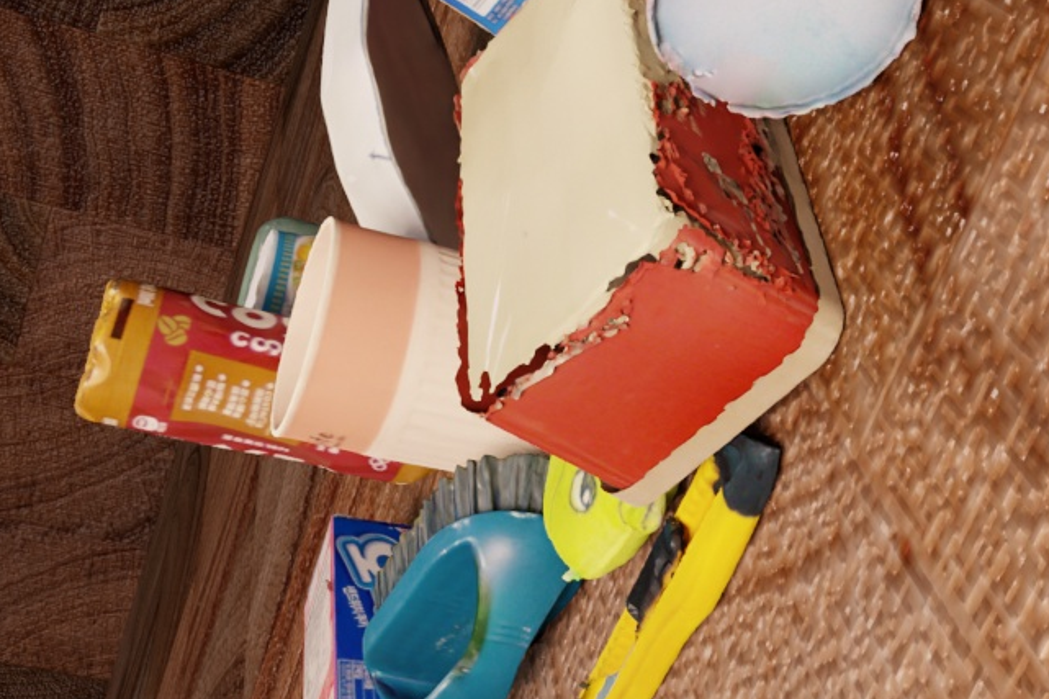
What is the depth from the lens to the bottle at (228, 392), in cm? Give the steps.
Edge pixels: (75, 397), (433, 471)
Actual size parallel to the image plane ~ 14.9 cm
Size in the image = sqrt((433 - 75)**2 + (471 - 397)**2) = 366 px
Focal length ~ 1500 px
Distance = focal length * actual size / size in the image = 1500 * 14.9 / 366 = 61.1 cm
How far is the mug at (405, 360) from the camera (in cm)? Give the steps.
Edge pixels: (276, 437), (516, 437)
Actual size parallel to the image plane ~ 9.1 cm
Size in the image = 516 - 276 = 240 px
Distance = focal length * actual size / size in the image = 1500 * 9.1 / 240 = 56.9 cm
